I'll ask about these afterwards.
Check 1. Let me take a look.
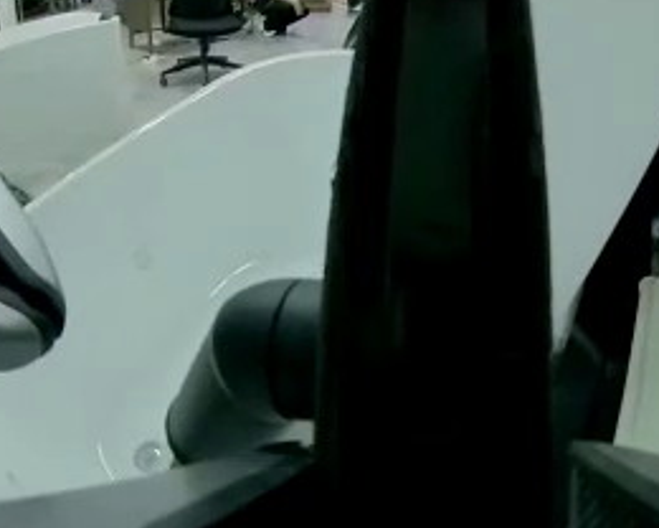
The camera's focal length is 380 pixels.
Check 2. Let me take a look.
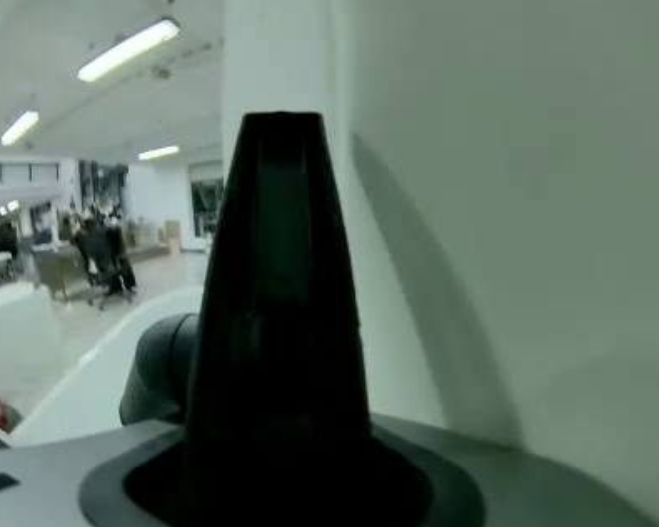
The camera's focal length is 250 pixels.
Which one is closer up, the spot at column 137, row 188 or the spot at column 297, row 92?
the spot at column 297, row 92
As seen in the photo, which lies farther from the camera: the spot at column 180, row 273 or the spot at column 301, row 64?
the spot at column 180, row 273
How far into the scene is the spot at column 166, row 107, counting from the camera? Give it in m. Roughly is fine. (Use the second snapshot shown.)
3.35 metres
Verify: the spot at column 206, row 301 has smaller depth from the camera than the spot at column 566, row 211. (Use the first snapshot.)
no
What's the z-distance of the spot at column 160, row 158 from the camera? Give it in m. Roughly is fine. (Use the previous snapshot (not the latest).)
0.87 metres
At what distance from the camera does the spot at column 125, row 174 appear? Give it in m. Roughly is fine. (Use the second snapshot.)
4.22 metres
